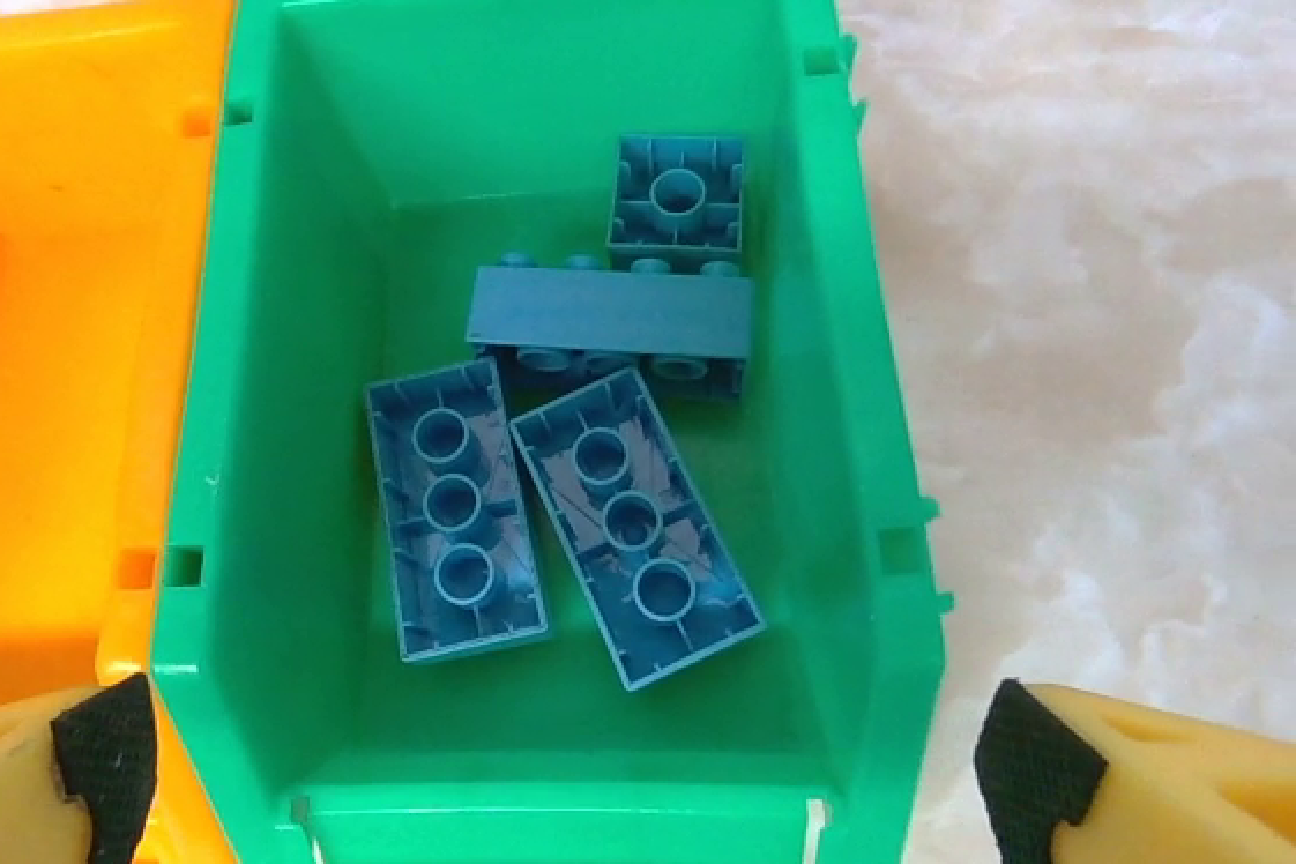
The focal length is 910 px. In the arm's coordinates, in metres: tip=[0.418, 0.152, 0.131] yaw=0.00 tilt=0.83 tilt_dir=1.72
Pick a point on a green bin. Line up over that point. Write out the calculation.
Green bin: at (280, 405)
Spot straight below the gripper: (645, 736)
Error right in the picture ≈ -0.063 m
Error up in the picture ≈ 0.060 m
Picture right, in the arm's axes = (cos(yaw), sin(yaw)) = (cos(0.00), sin(0.00)) = (1.000, 0.000)
Picture up, in the arm's axes = (-sin(yaw), cos(yaw)) = (0.000, 1.000)
Move = error right * picture right + error up * picture up = -0.063 * (1.000, 0.000) + 0.060 * (0.000, 1.000) = (-0.063, 0.060) m
Target = tip + move = (0.418, 0.152) + (-0.063, 0.060) = (0.355, 0.212) m
Length of the move = sqrt((-0.063)^2 + 0.060^2) = 0.087 m
Lined up before moving (within 0.02 m)? 0.087 >= 0.02, so no
